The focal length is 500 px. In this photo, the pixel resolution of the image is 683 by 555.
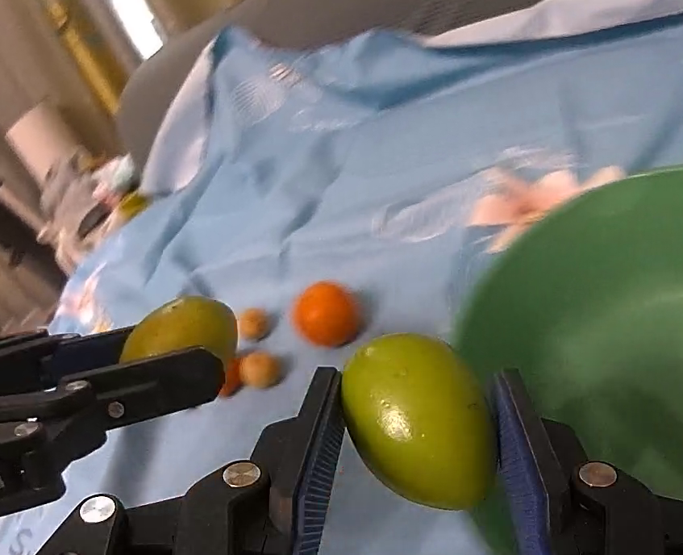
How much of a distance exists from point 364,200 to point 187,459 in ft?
0.74

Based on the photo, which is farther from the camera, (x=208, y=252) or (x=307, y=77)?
(x=307, y=77)

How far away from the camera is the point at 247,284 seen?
0.37 m

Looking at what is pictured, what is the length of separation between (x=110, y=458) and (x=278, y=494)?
1.001 feet

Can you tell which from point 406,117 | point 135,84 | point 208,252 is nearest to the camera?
point 208,252

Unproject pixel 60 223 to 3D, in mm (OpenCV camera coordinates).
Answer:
(-456, -80, 708)

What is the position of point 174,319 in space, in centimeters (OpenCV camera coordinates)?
(-5.5, 1.4, 15.7)

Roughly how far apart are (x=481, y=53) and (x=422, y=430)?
465 millimetres

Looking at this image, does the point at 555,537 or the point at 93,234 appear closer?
the point at 555,537

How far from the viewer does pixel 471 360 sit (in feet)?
0.57

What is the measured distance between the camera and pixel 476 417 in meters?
0.10

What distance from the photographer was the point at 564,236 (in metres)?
0.19

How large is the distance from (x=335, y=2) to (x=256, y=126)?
0.561ft

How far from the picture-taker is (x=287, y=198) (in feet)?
1.36

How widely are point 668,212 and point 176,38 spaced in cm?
65.5

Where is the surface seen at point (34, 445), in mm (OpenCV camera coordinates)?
(-69, 37, 91)

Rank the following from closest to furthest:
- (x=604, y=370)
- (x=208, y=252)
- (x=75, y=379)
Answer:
(x=75, y=379) → (x=604, y=370) → (x=208, y=252)

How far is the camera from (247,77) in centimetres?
56.1

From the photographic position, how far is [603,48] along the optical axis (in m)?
0.39

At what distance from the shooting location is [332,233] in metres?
0.34

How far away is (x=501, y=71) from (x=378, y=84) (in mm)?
131

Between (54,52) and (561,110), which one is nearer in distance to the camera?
(561,110)

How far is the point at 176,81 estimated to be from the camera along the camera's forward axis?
614 mm
